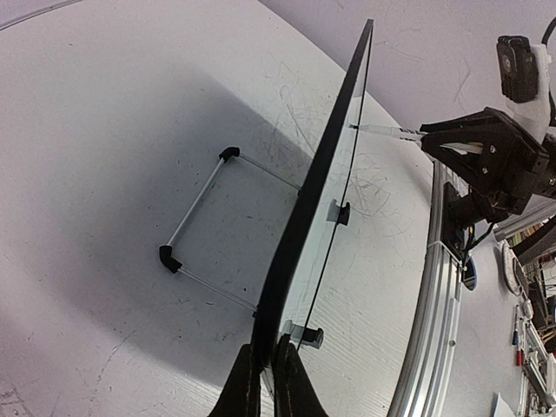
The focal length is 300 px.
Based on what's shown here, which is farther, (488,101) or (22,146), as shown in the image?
(488,101)

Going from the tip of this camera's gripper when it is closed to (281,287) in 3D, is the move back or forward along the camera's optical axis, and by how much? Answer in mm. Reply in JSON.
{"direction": "back", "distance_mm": 25}

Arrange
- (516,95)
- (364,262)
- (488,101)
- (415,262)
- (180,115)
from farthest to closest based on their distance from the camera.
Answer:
(488,101)
(415,262)
(364,262)
(180,115)
(516,95)

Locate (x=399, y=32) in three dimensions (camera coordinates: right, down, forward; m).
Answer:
(0.280, -0.369, 0.525)

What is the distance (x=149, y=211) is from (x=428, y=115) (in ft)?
2.076

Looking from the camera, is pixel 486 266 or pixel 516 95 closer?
pixel 516 95

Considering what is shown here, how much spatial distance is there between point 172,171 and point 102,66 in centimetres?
17.5

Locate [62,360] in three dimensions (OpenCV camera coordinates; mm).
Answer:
(-158, 120, 164)

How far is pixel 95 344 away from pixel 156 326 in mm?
55

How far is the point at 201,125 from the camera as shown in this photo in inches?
13.24

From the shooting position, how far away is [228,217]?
29.9 cm

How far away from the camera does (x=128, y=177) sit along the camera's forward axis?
0.858 ft

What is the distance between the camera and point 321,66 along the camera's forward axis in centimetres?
57.0

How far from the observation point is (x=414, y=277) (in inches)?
16.30

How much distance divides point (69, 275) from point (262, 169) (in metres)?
0.240

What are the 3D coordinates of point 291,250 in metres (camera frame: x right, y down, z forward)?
(0.005, 0.012, 0.073)

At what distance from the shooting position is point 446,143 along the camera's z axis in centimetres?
22.3

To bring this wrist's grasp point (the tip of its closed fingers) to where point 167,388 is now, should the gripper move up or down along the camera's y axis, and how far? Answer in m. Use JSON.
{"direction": "down", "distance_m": 0.098}

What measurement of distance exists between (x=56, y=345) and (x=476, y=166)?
383 millimetres

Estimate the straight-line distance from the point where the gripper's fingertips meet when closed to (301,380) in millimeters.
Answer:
26

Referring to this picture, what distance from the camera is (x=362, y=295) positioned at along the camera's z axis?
1.122 feet

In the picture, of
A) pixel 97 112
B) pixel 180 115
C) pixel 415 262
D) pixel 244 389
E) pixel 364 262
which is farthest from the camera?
pixel 415 262

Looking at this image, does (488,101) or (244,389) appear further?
(488,101)

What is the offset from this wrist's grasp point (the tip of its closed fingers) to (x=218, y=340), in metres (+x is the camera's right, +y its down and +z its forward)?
(-0.045, 0.068, 0.143)

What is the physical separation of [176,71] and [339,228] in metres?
0.299

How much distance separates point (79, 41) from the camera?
297mm

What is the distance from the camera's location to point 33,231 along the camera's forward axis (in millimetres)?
193
